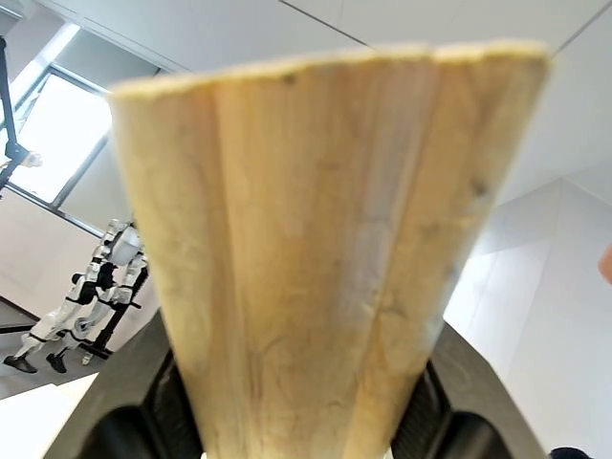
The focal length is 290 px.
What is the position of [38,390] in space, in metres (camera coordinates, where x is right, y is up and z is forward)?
(-0.605, -0.318, 0.649)

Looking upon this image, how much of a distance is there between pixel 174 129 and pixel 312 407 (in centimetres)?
6.3

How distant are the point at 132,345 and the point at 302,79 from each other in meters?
0.07

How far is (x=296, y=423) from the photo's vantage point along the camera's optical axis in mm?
65

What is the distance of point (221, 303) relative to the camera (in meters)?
0.06

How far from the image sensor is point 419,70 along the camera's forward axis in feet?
0.17

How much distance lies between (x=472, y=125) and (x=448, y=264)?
27 millimetres

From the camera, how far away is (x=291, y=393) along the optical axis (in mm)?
62

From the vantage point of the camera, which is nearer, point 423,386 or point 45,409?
point 423,386

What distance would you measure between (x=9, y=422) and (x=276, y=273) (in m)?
0.78

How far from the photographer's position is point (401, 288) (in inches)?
2.40

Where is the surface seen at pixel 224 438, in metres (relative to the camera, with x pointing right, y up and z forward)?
(-0.019, -0.043, 0.067)

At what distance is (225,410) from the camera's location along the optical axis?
64mm

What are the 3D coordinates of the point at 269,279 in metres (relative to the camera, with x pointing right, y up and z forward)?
(-0.007, -0.006, 0.059)

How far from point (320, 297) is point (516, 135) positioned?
5.0 cm

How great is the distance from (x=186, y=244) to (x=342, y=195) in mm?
32

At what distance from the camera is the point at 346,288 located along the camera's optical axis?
60 millimetres

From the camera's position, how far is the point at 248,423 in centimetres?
6.5

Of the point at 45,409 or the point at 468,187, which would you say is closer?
the point at 468,187

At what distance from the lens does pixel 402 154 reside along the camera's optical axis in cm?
5.5
